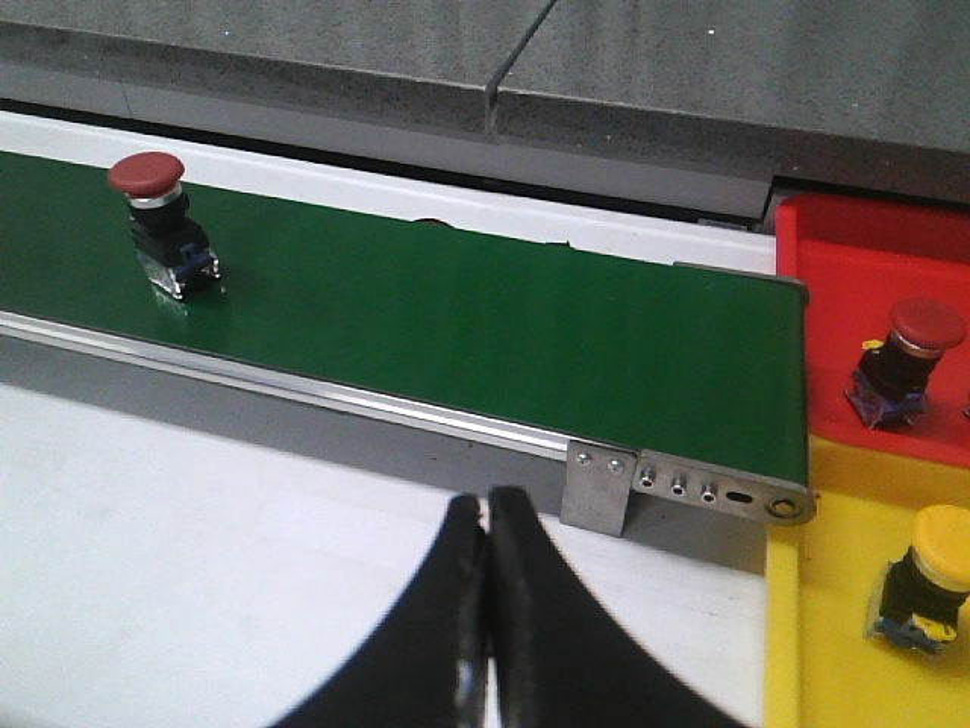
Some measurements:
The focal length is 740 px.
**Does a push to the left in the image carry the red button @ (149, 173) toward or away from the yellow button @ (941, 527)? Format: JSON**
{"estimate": "away from"}

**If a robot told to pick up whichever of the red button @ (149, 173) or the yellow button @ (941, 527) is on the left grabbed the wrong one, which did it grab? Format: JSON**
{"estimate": "the yellow button"}

